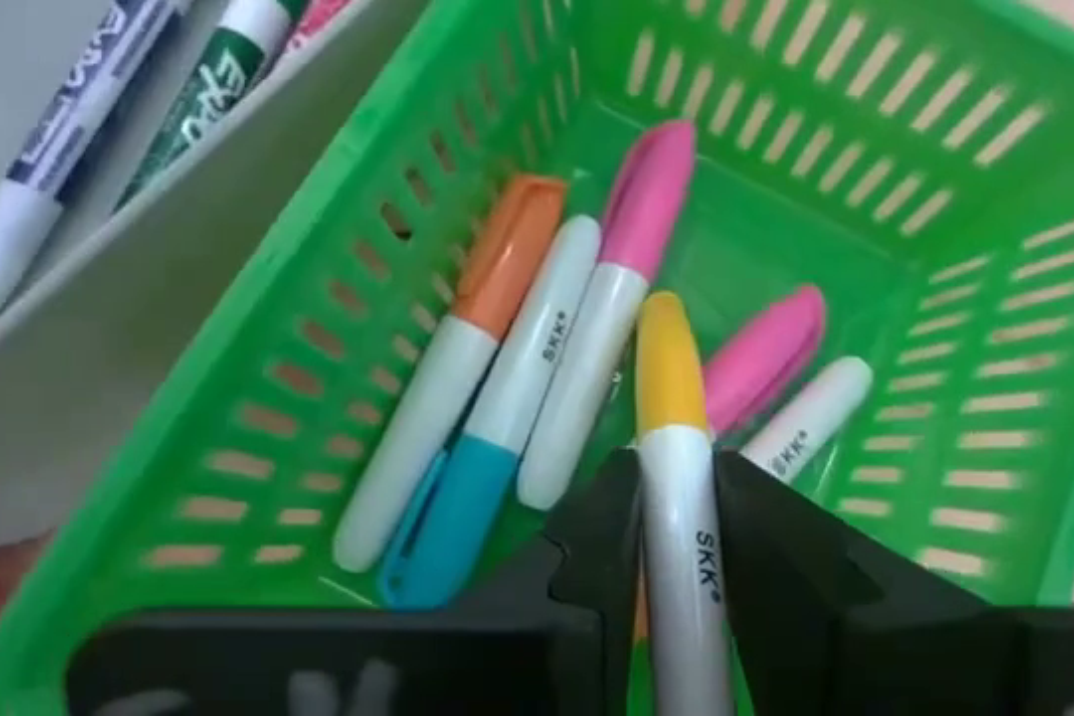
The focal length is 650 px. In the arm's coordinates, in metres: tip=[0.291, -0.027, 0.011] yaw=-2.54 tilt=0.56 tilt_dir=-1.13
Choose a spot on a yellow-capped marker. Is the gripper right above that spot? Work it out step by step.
Yellow-capped marker: pixel (675, 444)
Going straight down, the gripper lands at: (675, 471)
Offset right in the image ~ -0.002 m
Offset up in the image ~ 0.004 m
Image right, in the arm's axes = (cos(yaw), sin(yaw)) = (cos(-2.54), sin(-2.54)) = (-0.824, -0.566)
Image up, in the arm's axes = (-sin(yaw), cos(yaw)) = (0.566, -0.824)
Move = offset right * image right + offset up * image up = -0.002 * (-0.824, -0.566) + 0.004 * (0.566, -0.824) = (0.004, -0.002) m
Target = tip + move = (0.291, -0.027) + (0.004, -0.002) = (0.295, -0.029) m
Length of the move = sqrt(0.004**2 + (-0.002)**2) = 0.004 m
Lined up (within 0.02 m)? 0.004 < 0.02, so yes
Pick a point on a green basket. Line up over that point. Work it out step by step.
Green basket: pixel (949, 168)
Going straight down, the gripper lands at: (675, 471)
Offset right in the image ~ 0.055 m
Offset up in the image ~ 0.059 m
Image right, in the arm's axes = (cos(yaw), sin(yaw)) = (cos(-2.54), sin(-2.54)) = (-0.824, -0.566)
Image up, in the arm's axes = (-sin(yaw), cos(yaw)) = (0.566, -0.824)
Move = offset right * image right + offset up * image up = 0.055 * (-0.824, -0.566) + 0.059 * (0.566, -0.824) = (-0.012, -0.080) m
Target = tip + move = (0.291, -0.027) + (-0.012, -0.080) = (0.279, -0.107) m
Length of the move = sqrt((-0.012)**2 + (-0.080)**2) = 0.081 m
Already lined up (within 0.02 m)? 0.081 >= 0.02, so no
